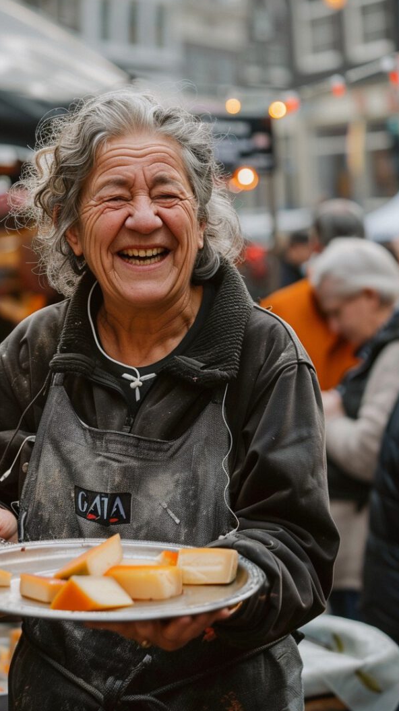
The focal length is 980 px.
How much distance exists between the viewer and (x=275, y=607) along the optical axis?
159 centimetres

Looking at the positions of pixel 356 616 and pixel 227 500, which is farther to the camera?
pixel 356 616

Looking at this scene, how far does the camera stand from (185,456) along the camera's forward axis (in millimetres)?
1778

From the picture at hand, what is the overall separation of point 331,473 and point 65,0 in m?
22.4

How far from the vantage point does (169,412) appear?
71.1 inches

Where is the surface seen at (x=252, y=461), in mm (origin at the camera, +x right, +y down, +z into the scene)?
(93, 187, 1735)

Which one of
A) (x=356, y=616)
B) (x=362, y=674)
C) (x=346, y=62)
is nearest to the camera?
(x=362, y=674)

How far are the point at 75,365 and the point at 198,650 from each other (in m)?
0.57

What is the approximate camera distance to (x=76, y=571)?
1.56 meters

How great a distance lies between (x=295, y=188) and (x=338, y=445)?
24284mm

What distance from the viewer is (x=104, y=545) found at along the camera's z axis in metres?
1.61

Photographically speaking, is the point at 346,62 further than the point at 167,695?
Yes

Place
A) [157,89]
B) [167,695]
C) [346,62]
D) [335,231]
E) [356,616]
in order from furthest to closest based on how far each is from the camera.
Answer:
[346,62], [335,231], [356,616], [157,89], [167,695]

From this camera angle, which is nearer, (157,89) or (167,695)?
(167,695)

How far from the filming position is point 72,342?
1928 millimetres

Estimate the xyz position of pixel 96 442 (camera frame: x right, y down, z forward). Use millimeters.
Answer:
(-191, 160, 1818)

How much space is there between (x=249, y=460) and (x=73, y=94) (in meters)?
3.12

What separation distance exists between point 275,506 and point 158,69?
98.7 feet

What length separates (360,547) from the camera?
407 cm

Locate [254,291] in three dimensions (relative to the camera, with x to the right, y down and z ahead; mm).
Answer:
(148, -172, 2627)

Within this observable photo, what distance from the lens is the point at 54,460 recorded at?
6.02ft

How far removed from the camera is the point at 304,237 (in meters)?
9.45

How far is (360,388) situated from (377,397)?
190 mm
